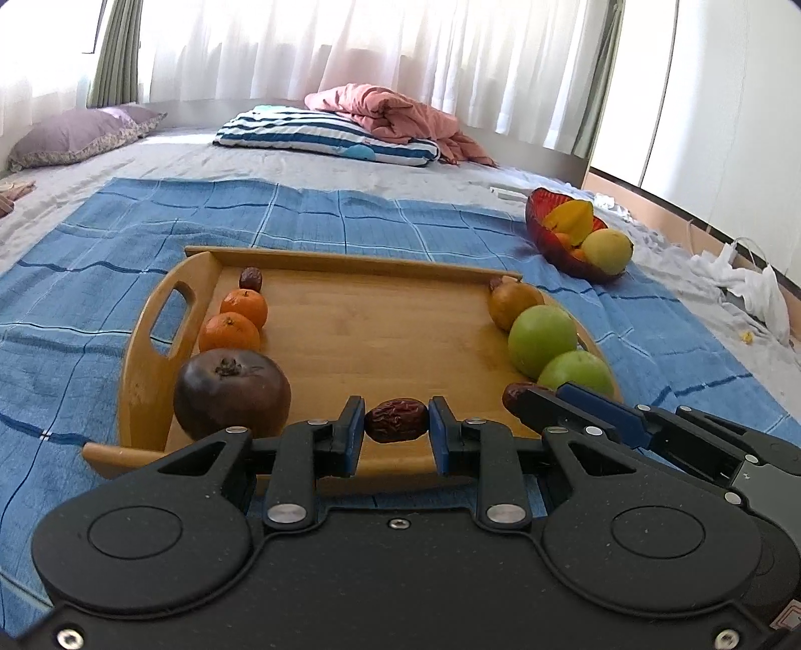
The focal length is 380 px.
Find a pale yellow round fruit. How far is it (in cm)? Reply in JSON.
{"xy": [606, 248], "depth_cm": 52.2}
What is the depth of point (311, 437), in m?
0.091
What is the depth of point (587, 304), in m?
0.441
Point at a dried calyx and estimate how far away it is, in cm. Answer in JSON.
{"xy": [228, 366], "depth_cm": 17.5}
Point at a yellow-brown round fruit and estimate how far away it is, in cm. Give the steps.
Location: (512, 302)
Edge pixels: (490, 317), (531, 285)
Span in pixels = √((531 − 490)² + (317 − 285)²) = 52 px
Real span ≈ 4.8 cm
Depth = focal length × real span / span in pixels = 380 × 4.8 / 52 = 35.1 cm
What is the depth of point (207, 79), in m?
1.212
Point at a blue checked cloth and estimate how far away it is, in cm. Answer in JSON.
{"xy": [350, 210], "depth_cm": 55.5}
